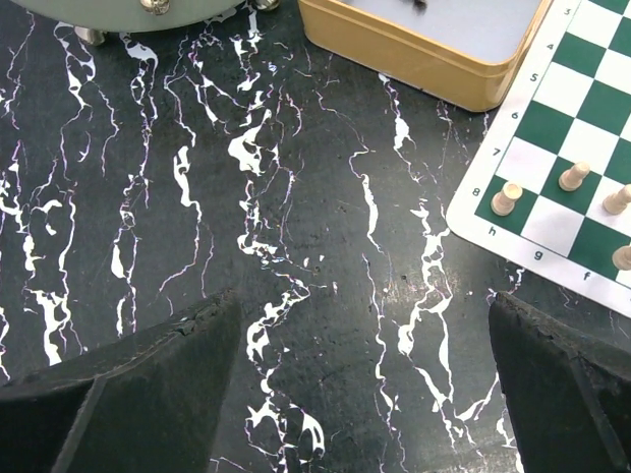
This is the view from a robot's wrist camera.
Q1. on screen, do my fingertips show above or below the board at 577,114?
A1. Below

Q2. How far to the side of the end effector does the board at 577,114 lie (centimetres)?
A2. Right by 17 centimetres

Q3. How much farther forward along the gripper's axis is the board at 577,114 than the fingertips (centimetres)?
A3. 22 centimetres

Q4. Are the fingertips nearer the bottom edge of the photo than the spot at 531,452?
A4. No

